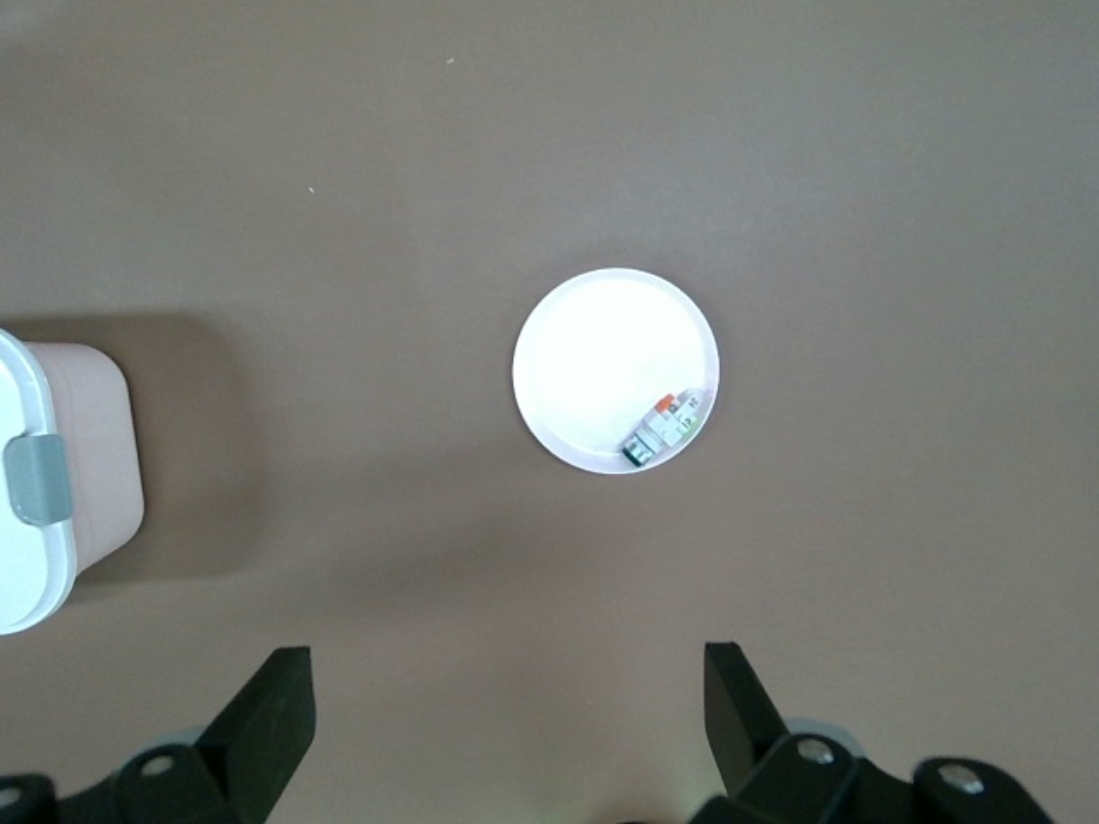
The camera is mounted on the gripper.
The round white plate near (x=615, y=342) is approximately 185 millimetres in width.
